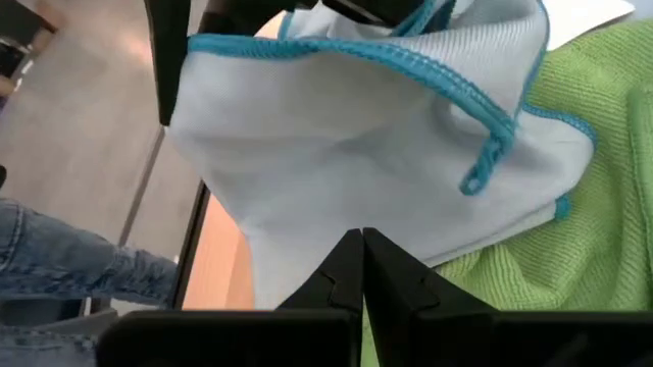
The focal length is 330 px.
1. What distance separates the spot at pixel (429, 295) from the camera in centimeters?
Roughly 6 centimetres
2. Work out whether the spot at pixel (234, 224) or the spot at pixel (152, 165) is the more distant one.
The spot at pixel (152, 165)
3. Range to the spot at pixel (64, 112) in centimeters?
Roughly 312 centimetres
